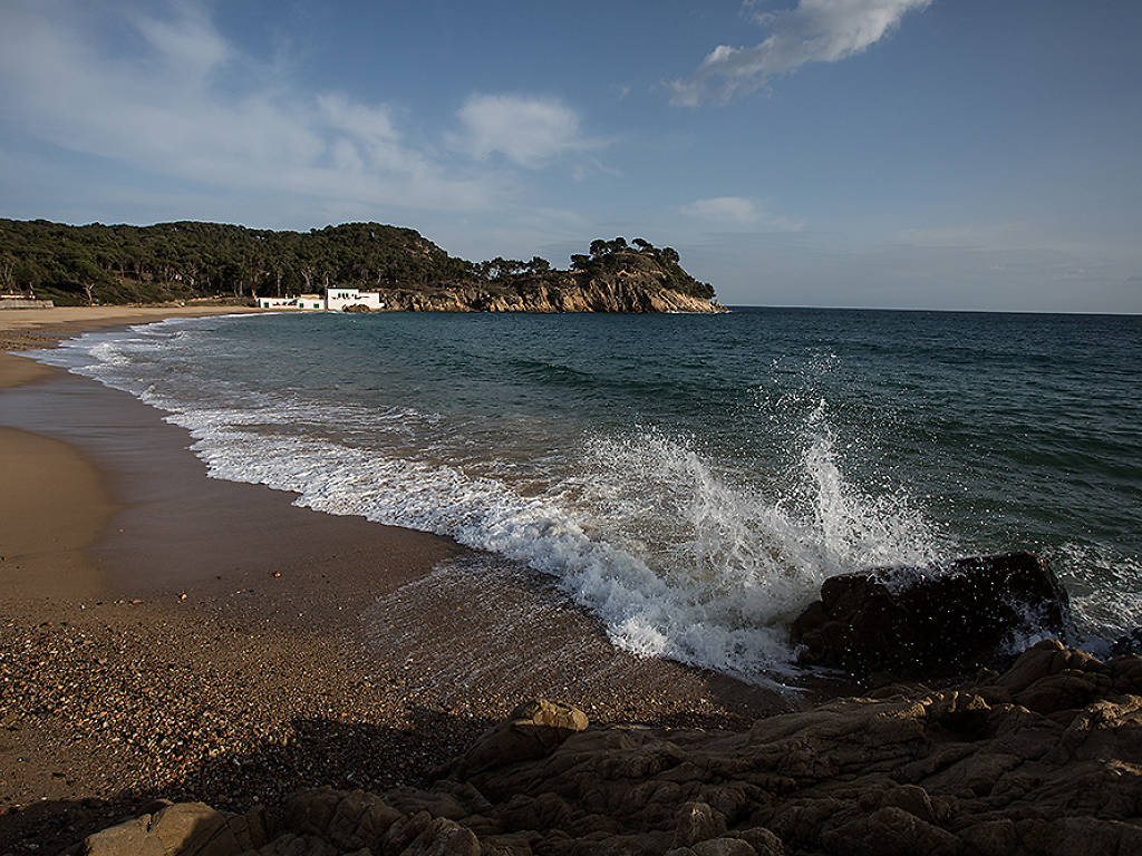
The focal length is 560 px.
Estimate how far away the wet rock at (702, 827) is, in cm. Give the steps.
Endpoints: (675, 825), (726, 824)
Real size ≈ 23.3 cm
Size in the image = √((726 − 675)² + (825 − 824)²) = 51 px
Depth = focal length × real size ÷ size in the image = 560 × 23.3 ÷ 51 = 255.8 cm
